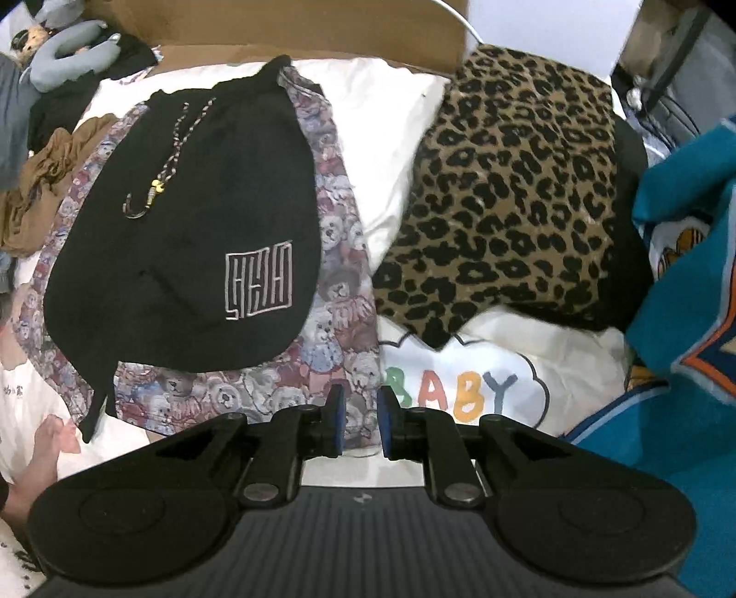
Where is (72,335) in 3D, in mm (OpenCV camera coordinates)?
(-420, 32, 363)

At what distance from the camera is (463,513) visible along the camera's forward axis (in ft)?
0.167

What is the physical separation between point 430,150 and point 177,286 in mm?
304

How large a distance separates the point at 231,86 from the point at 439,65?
312 millimetres

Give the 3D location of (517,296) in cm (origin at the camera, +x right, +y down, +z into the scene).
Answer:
(13.2, -1.4, 27.2)

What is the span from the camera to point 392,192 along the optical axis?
34.8cm

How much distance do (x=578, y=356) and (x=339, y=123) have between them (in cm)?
39.0

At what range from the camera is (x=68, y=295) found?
15.10 inches

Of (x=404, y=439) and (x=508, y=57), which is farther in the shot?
(x=508, y=57)

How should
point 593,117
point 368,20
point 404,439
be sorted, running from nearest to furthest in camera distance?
point 404,439 → point 593,117 → point 368,20

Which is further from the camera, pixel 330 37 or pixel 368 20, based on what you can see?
pixel 330 37

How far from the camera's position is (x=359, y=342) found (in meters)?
0.302

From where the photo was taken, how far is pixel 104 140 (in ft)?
1.358

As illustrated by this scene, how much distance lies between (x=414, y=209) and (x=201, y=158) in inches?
11.27

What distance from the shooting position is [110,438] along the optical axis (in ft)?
1.064

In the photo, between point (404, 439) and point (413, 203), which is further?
point (413, 203)

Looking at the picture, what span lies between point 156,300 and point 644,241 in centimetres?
54.1

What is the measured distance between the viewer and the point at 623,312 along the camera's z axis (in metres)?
0.267

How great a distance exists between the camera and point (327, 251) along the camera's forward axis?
0.337m

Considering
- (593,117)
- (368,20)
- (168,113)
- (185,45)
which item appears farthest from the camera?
(185,45)

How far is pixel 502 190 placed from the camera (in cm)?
26.7

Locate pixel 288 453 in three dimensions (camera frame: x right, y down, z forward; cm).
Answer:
(-1.7, 3.2, 7.2)

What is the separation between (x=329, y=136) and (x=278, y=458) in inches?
14.50
